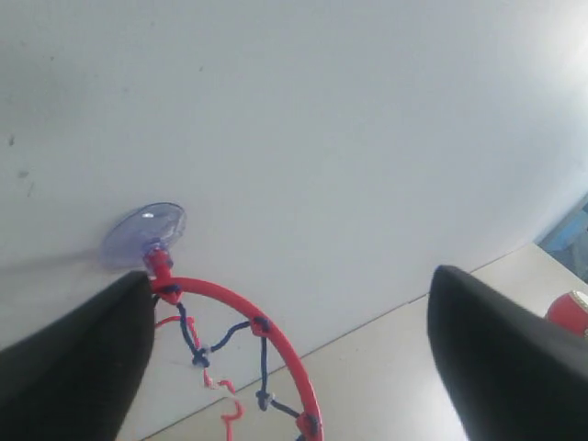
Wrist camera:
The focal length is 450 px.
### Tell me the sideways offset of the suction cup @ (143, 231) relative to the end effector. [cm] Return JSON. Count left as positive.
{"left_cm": 6.3}

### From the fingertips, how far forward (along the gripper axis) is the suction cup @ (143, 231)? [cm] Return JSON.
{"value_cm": 7.0}

